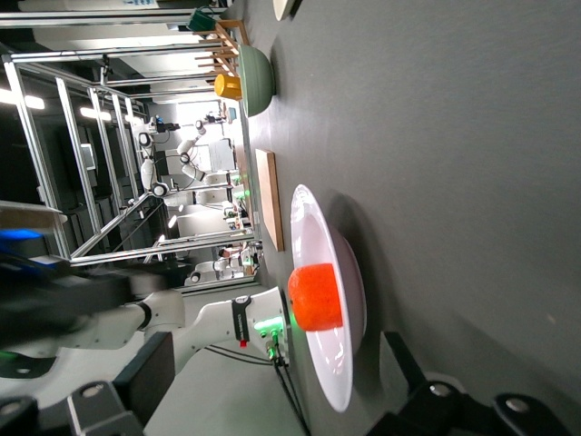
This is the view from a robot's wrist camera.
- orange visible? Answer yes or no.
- yes
